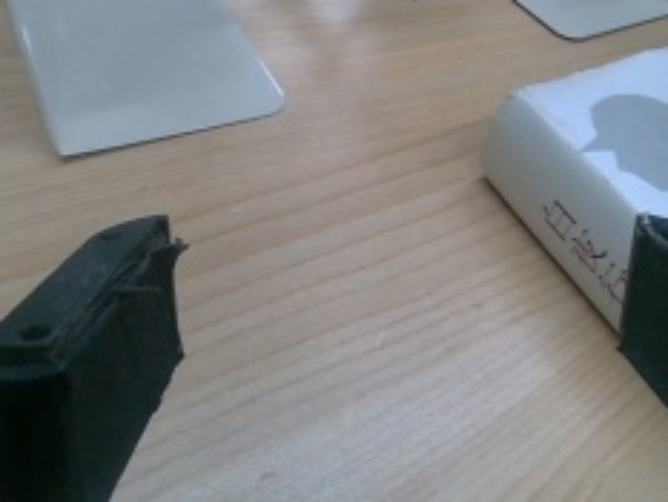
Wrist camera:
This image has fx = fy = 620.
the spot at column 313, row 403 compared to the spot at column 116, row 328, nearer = spot at column 116, row 328
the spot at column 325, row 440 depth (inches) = 6.4
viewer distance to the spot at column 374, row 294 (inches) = 7.6
